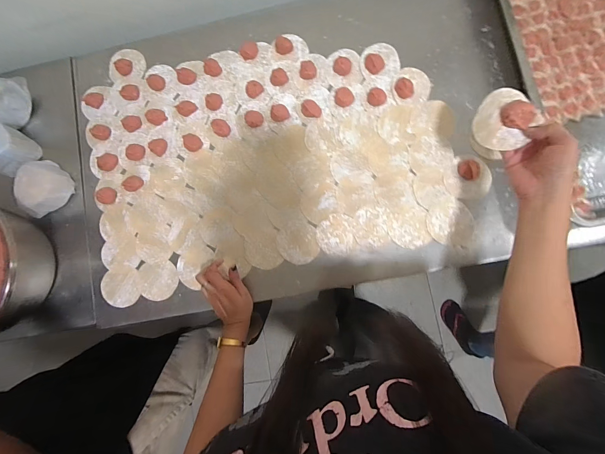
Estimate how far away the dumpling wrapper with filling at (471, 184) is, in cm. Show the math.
Edges: (445, 181), (492, 181)
Physical size ~ 8.6 cm
Apparent size = 492 - 445 = 47 px
Focal length ~ 280 px
Distance = focal length * physical size / apparent size = 280 * 8.6 / 47 = 51.2 cm
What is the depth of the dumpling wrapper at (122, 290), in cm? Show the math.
Edges: (100, 288), (139, 288)
Physical size ~ 8.0 cm
Apparent size = 139 - 100 = 39 px
Distance = focal length * physical size / apparent size = 280 * 8.0 / 39 = 57.4 cm
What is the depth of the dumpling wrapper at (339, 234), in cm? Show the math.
Edges: (337, 213), (338, 254)
Physical size ~ 8.0 cm
Apparent size = sqrt((338 - 337)**2 + (254 - 213)**2) = 41 px
Distance = focal length * physical size / apparent size = 280 * 8.0 / 41 = 54.6 cm
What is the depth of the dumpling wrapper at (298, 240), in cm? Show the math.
Edges: (298, 220), (298, 265)
Physical size ~ 8.6 cm
Apparent size = 265 - 220 = 45 px
Distance = focal length * physical size / apparent size = 280 * 8.6 / 45 = 53.5 cm
